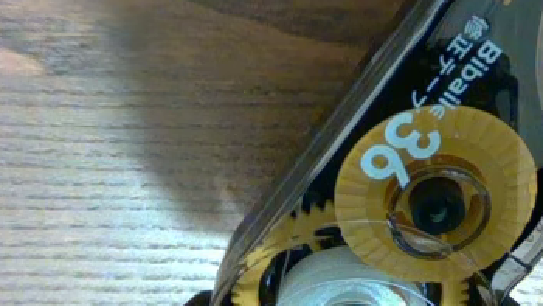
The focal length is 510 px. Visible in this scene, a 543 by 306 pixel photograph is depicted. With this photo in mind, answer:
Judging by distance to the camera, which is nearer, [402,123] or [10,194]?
[402,123]

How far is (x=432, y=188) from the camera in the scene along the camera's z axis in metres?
0.072

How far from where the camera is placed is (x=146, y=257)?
11.9 cm

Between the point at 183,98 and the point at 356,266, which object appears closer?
the point at 356,266

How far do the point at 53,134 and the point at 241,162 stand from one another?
3.8cm

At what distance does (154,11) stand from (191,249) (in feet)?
0.171

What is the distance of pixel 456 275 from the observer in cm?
7.6

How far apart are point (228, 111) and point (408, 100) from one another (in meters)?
0.043

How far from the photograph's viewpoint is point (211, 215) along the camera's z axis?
0.372 ft

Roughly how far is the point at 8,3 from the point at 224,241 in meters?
0.062

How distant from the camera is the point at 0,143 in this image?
11.1cm

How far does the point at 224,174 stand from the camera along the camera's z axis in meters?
0.109

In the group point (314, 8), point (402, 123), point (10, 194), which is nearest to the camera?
point (402, 123)

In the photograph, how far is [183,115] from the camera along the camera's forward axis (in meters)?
0.104

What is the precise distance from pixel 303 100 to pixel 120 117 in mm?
37

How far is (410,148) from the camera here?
0.072 metres

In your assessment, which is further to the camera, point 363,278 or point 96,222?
point 96,222

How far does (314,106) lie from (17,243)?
7.3 centimetres

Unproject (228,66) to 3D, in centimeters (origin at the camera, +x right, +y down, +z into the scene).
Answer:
(-0.8, -1.7, 9.9)

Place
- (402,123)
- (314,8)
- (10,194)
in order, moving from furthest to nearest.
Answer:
(10,194) → (314,8) → (402,123)

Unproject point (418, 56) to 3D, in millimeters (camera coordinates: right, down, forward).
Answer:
(20, -13, 67)

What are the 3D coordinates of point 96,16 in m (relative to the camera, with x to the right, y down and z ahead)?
(-0.032, -0.025, 0.098)

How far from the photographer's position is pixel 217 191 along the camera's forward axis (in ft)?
0.364
